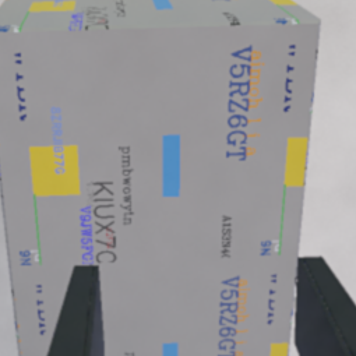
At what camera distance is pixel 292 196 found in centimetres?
17.7

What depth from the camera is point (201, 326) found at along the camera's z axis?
0.193 meters

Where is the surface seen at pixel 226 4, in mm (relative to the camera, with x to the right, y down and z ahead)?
(13, -48, 174)

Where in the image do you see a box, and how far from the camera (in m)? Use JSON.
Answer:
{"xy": [155, 167], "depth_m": 0.168}

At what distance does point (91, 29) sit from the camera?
15.0 cm

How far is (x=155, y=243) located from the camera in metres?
0.179

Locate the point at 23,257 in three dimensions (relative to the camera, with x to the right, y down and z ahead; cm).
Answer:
(-4.3, 2.2, 17.6)

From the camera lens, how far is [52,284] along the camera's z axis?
181mm

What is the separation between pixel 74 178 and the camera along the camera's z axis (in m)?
0.167

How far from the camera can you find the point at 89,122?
161mm

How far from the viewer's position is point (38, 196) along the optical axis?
168 millimetres
